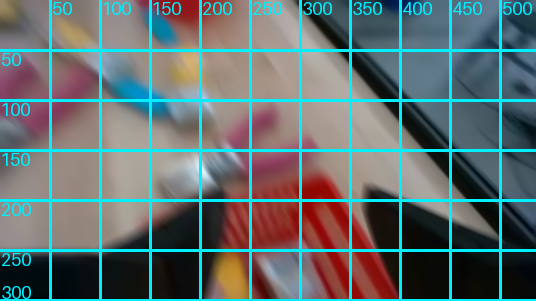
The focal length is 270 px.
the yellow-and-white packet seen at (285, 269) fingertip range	8 cm.
